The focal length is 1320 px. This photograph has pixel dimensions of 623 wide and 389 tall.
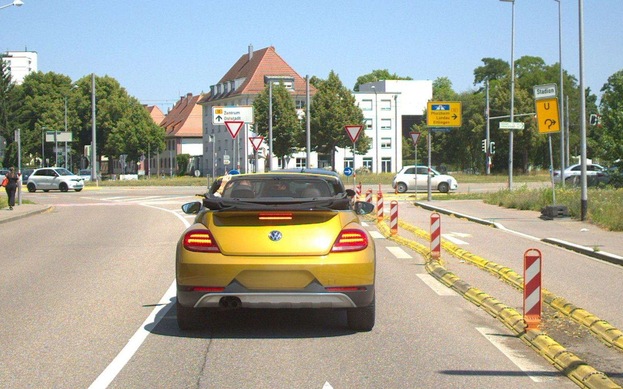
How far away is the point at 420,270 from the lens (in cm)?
1887

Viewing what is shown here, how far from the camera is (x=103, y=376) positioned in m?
9.47

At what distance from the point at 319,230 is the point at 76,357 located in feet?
7.53

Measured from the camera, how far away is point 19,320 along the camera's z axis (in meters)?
13.2

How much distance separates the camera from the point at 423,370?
978 cm

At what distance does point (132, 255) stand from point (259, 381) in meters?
13.5

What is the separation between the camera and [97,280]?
17.6m

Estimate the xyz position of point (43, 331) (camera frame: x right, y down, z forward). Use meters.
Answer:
(-2.50, 1.27, 12.26)

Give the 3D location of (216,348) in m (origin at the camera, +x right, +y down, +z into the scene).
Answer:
(-0.80, 1.28, 11.08)

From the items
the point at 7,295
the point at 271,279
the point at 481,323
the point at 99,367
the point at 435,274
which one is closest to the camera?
the point at 99,367

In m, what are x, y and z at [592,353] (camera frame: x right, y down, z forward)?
(2.28, 1.28, 10.76)

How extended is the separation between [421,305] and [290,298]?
3637mm

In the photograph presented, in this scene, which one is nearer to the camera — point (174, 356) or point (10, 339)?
point (174, 356)

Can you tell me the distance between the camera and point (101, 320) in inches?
515

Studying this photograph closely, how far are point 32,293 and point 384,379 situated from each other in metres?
7.72

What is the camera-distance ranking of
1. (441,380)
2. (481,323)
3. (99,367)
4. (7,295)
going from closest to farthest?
(441,380)
(99,367)
(481,323)
(7,295)

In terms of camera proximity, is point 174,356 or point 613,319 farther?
point 613,319

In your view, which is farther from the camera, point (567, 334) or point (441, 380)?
point (567, 334)

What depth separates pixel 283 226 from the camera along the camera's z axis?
11.2 metres

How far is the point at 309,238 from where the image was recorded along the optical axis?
1114 cm

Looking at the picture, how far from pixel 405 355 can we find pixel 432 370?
0.80m

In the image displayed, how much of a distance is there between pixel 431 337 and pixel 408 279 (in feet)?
19.1

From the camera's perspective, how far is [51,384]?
9.33m
